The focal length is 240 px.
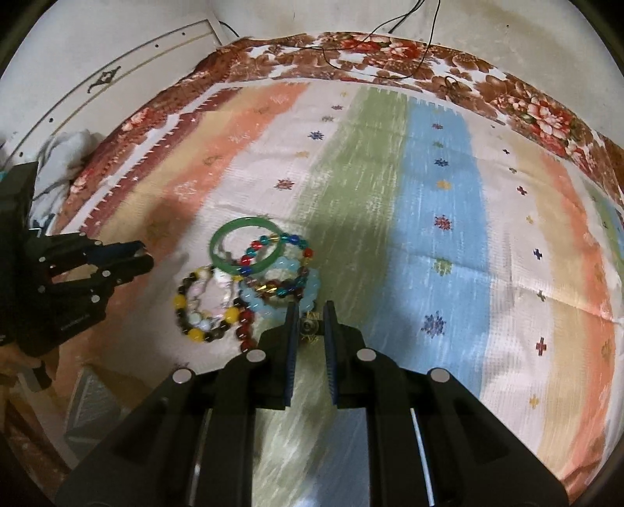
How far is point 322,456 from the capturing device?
13.0 centimetres

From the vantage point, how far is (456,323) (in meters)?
0.177

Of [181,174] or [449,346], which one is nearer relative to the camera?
[449,346]

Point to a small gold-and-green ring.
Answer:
[309, 326]

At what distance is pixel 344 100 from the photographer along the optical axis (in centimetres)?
39.6

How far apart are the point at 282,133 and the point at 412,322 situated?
0.320 m

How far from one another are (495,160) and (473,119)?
0.150m

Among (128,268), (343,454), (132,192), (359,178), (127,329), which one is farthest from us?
(132,192)

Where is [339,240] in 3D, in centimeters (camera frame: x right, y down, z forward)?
(2.7, -1.1, 23.2)

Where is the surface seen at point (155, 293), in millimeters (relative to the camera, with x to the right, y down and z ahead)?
(-164, 43, 209)

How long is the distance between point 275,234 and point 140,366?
0.190 m

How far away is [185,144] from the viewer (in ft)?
1.200

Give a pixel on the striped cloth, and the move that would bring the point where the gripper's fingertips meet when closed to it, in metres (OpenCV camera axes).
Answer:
[440, 218], offset (0.141, -0.074, 0.108)

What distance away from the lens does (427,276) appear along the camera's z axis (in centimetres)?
20.3

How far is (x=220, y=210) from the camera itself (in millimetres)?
266

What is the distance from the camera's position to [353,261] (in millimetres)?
219

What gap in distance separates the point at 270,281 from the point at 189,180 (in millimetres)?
214

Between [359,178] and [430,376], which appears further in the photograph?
[359,178]

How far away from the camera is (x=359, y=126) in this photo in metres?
0.341
